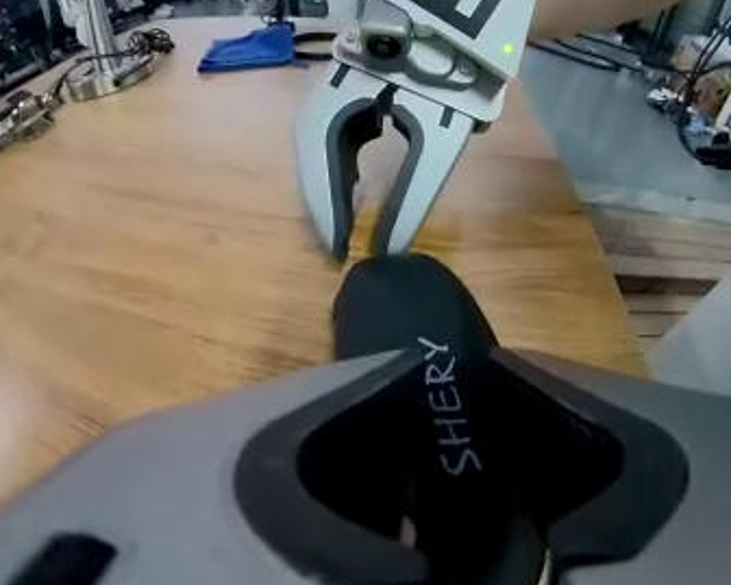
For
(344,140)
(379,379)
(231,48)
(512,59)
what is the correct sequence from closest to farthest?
(379,379), (512,59), (344,140), (231,48)

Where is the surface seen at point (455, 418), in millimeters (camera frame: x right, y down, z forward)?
(28, 43, 108)

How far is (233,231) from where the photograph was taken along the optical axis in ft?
0.780

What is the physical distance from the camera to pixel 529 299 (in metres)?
0.199

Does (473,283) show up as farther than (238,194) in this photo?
No

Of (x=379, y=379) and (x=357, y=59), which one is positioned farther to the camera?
(x=357, y=59)

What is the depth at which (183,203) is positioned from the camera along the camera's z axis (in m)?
0.255

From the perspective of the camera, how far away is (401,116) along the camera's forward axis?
16.4 cm

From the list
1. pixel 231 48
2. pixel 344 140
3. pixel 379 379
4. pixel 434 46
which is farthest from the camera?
pixel 231 48

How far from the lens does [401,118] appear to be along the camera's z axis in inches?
6.50

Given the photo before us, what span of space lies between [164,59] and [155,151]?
339 millimetres

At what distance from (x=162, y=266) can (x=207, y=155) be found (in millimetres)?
131

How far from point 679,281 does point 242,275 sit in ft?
4.565

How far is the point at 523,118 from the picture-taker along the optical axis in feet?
1.105

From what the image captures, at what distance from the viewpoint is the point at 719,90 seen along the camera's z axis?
1.272 m

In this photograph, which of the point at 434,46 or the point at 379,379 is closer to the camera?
the point at 379,379

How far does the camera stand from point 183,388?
17.7 centimetres

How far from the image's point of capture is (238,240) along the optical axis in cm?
23.3

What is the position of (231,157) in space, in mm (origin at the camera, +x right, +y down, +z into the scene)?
(-129, -117, 289)

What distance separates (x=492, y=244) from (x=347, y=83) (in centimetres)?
14.9

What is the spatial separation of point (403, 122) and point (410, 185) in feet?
0.122

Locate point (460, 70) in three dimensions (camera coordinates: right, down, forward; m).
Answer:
(0.046, -0.116, 0.141)

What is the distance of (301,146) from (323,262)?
7.6 cm
